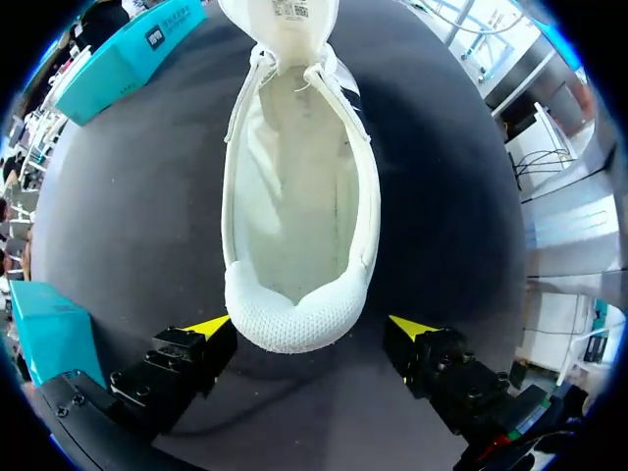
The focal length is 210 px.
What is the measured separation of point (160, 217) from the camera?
176 mm

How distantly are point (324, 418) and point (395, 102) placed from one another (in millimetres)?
369

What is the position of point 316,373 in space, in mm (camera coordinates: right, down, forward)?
(4, 121, 161)

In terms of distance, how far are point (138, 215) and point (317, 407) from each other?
0.282 meters

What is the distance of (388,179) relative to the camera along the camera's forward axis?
0.612 ft

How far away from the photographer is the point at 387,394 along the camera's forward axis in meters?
0.158

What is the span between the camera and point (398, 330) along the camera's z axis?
0.277 feet

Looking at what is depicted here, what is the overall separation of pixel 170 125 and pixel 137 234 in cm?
14.6

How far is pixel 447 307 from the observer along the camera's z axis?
0.171 m

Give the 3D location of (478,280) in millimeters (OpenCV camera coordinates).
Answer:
(186, 45, 175)

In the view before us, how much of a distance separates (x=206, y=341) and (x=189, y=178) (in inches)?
6.96

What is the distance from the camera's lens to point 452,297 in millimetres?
172

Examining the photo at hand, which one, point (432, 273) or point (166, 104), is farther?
point (166, 104)

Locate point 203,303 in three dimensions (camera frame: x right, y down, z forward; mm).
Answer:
(-100, 58, 167)

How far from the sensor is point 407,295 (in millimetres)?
172

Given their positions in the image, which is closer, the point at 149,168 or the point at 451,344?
the point at 451,344

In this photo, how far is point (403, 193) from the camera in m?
0.185

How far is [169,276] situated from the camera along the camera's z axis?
6.64 inches

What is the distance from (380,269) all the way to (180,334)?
158 millimetres

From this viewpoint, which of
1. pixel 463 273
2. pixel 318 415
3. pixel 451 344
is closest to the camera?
pixel 451 344

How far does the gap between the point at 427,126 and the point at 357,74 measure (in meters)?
0.117

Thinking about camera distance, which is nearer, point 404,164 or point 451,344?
point 451,344

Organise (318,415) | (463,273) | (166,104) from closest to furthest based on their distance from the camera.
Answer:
(318,415)
(463,273)
(166,104)
